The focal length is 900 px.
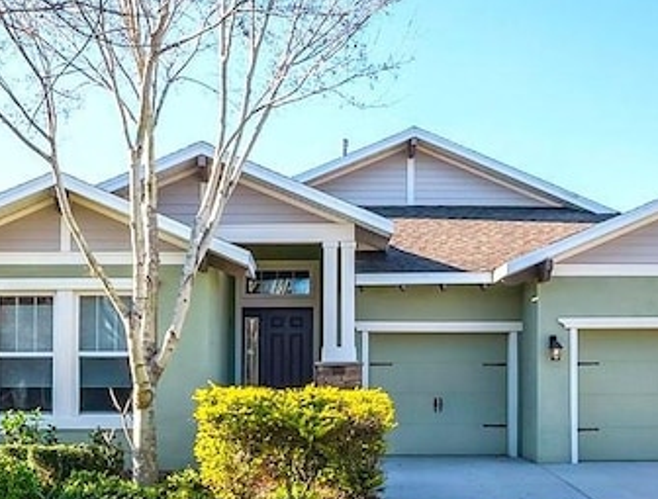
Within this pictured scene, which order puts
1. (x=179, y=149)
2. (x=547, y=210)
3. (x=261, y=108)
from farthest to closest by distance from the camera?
(x=547, y=210)
(x=179, y=149)
(x=261, y=108)

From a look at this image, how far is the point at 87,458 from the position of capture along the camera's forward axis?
10.0 meters

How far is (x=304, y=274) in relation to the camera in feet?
48.6

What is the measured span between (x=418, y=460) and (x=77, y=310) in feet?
17.6

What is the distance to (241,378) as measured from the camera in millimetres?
14484

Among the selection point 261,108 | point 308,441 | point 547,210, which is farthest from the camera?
point 547,210

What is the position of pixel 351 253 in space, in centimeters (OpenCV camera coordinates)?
(33, 6, 1295)

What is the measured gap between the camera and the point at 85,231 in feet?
39.7

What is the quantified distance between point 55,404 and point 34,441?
2.56 ft

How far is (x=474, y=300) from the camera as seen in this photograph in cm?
1400

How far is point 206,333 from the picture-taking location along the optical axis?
1190 cm

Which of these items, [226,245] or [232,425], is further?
[226,245]

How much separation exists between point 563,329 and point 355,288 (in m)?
3.14

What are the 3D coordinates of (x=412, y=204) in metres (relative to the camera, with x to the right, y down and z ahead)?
(1.66, -0.89, 17.84)

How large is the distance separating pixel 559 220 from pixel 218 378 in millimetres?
7716

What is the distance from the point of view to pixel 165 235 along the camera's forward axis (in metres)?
11.7

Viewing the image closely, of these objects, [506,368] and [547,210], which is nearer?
[506,368]

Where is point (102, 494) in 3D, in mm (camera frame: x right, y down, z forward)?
(-2183, 2377, 8792)

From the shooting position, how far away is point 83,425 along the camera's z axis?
11.7 meters

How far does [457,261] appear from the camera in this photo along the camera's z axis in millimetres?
14091

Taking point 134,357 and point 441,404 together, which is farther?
point 441,404

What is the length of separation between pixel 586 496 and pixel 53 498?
18.8ft

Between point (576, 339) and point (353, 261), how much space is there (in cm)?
346
